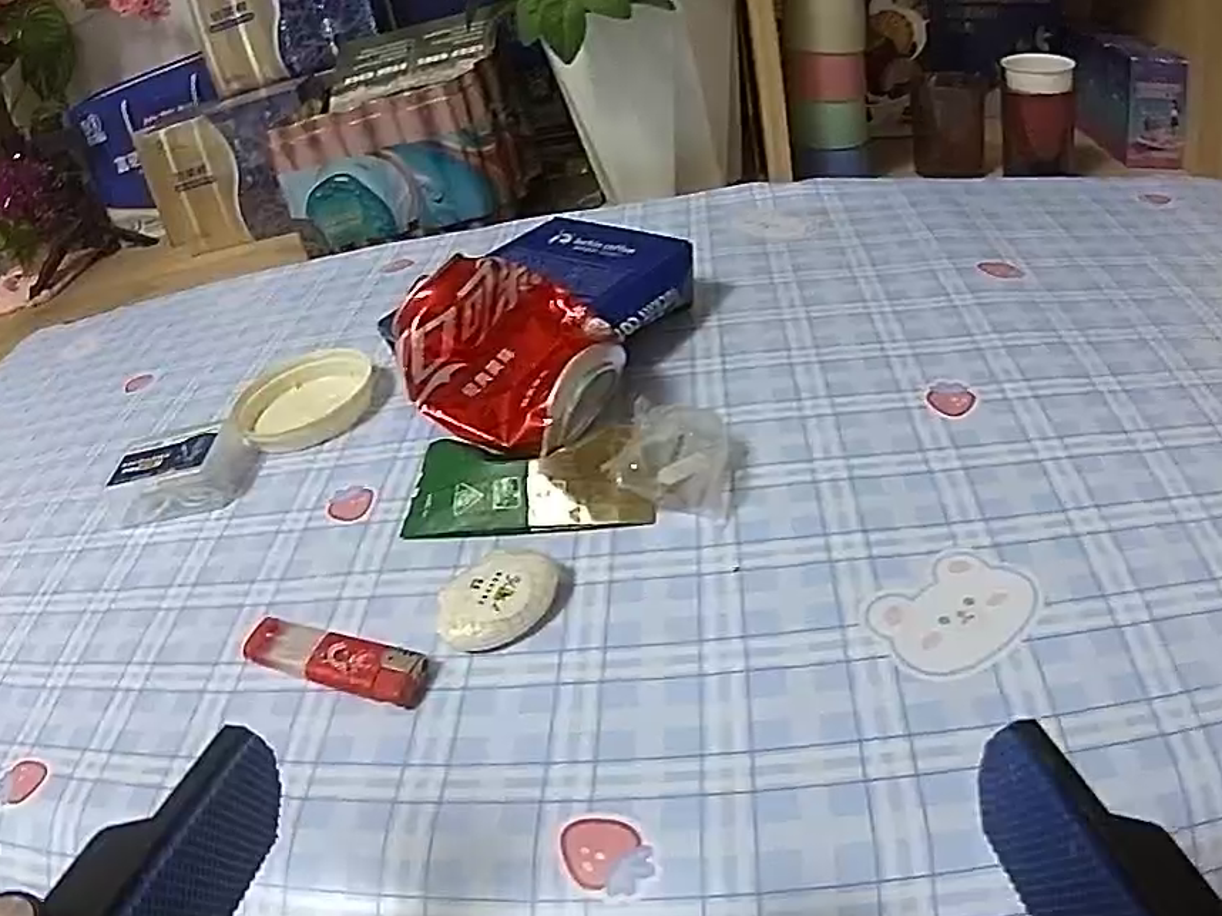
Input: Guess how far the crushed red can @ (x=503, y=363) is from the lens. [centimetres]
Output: approx. 41.4 cm
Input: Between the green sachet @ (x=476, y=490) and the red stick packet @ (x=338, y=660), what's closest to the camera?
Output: the red stick packet
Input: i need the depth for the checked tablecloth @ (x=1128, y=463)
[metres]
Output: approx. 0.352 m
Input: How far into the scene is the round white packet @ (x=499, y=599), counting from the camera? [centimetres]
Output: approx. 32.9 cm
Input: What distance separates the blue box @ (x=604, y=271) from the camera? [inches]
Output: approx. 19.3 in
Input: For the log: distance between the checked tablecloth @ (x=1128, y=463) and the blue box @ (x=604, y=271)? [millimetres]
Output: approx. 299 mm
